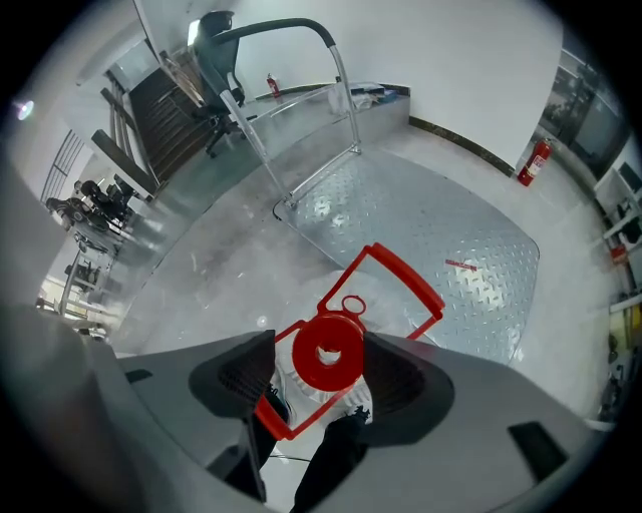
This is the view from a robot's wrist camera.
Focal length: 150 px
### Distance from camera to the spot at (417, 172) minus distance to the spot at (430, 250): what is it?
(A) 14.0 centimetres
(B) 6.6 centimetres
(A)

### Distance from camera to the spot at (200, 200) minus distance to the spot at (438, 250): what is it?
(A) 17.1 centimetres
(B) 32.6 centimetres
(C) 62.0 centimetres
(D) 9.0 centimetres
(B)

### Could you estimate how far the spot at (272, 195) is from the camera?
(A) 85.9 centimetres
(B) 148.9 centimetres
(A)

### Say the depth of the spot at (250, 209).
(A) 82.9 centimetres
(B) 177.8 centimetres
(A)

